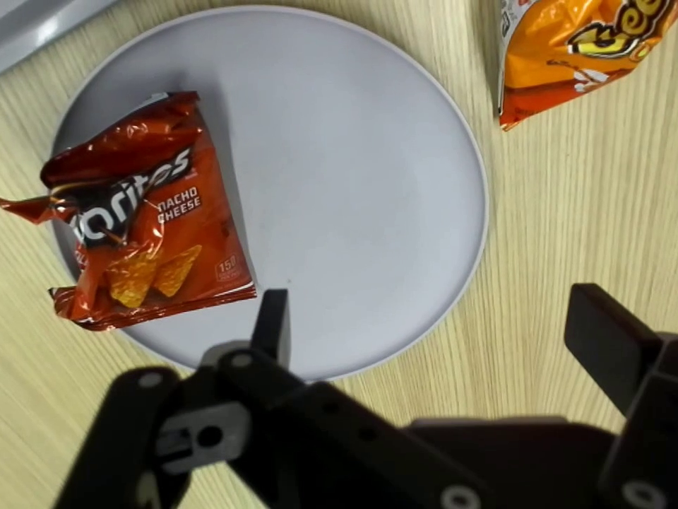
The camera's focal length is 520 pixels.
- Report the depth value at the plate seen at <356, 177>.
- about 31.1 cm
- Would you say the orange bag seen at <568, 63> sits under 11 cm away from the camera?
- no
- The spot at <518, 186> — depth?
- about 32.4 cm
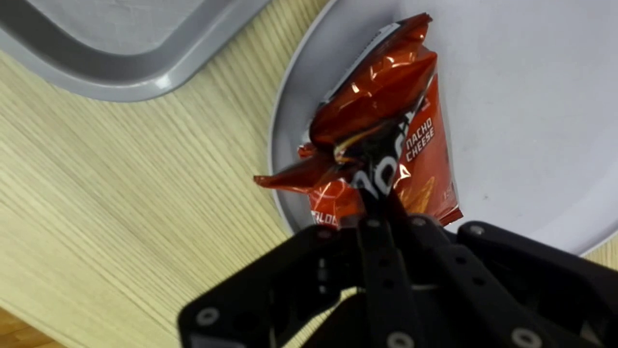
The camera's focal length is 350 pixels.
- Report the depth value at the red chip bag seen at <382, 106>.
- about 15.6 cm
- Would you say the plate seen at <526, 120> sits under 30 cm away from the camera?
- yes
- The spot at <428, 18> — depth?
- about 16.6 cm
